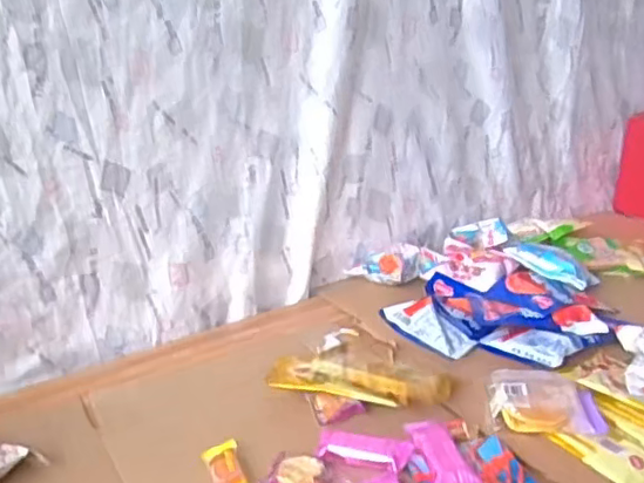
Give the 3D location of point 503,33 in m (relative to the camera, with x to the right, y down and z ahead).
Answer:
(0.282, -0.322, 1.059)

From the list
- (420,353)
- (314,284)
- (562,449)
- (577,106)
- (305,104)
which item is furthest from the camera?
(577,106)

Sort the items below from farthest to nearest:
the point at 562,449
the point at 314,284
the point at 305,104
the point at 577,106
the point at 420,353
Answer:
the point at 577,106, the point at 314,284, the point at 305,104, the point at 420,353, the point at 562,449

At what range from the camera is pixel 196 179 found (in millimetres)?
862

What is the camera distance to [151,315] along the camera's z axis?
2.849 ft

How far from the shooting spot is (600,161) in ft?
4.28

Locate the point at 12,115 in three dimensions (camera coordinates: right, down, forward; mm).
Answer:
(-326, -133, 720)

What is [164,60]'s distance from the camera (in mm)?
797

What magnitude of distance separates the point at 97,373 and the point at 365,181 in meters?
0.45

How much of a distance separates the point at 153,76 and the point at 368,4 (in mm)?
317

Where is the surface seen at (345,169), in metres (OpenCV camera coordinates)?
(0.033, -0.103, 0.976)

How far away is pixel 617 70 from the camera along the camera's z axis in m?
1.27

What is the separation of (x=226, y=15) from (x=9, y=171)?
30.9 cm

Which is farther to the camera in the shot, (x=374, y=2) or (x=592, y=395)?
(x=374, y=2)

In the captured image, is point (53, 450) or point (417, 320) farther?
point (417, 320)

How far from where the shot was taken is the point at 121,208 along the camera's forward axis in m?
0.82

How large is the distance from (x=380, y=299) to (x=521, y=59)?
47.1 cm

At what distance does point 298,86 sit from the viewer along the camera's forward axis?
89.9 centimetres

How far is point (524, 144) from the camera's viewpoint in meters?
1.16

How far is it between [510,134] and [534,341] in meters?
0.43

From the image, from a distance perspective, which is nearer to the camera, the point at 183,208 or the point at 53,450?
the point at 53,450

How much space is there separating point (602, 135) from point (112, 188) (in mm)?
911

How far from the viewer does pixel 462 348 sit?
2.740 ft
